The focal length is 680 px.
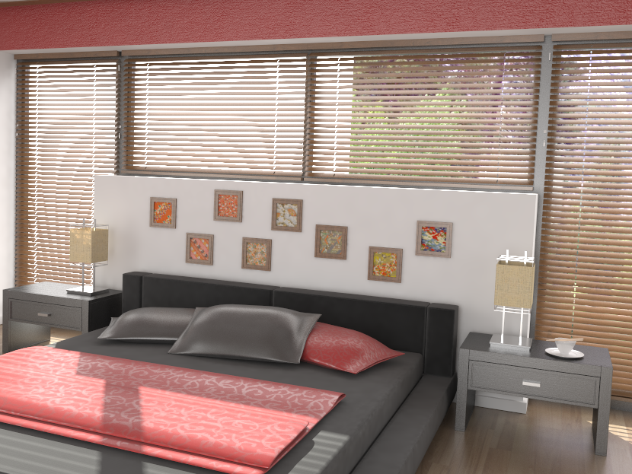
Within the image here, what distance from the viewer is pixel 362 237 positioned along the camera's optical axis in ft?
13.2

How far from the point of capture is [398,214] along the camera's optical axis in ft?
12.9

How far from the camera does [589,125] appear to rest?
12.6ft

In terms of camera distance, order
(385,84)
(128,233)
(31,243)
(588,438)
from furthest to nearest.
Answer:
(31,243), (128,233), (385,84), (588,438)

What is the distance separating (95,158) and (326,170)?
1869 mm

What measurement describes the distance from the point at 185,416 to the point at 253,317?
3.49 ft

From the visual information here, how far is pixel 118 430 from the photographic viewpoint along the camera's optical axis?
92.6 inches

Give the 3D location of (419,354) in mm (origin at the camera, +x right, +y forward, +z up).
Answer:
(560, 3709, -638)

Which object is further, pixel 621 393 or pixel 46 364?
pixel 621 393

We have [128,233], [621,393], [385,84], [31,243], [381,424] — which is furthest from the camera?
[31,243]

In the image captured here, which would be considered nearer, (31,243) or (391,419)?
(391,419)

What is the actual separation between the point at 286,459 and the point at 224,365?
1.11m

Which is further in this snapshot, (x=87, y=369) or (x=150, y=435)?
(x=87, y=369)

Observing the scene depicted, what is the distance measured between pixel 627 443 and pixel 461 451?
880 millimetres

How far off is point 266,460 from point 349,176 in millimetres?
2426

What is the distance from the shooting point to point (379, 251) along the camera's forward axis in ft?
13.0

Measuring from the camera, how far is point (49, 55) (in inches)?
197

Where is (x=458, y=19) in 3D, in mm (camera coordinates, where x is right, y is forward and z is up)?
(804, 3824, 1234)

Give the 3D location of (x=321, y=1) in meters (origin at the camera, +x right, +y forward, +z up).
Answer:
(0.03, 4.09, 1.43)

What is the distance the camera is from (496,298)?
348 cm

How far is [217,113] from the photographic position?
459cm

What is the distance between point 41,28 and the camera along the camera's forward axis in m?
4.83

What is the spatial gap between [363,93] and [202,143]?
47.1 inches
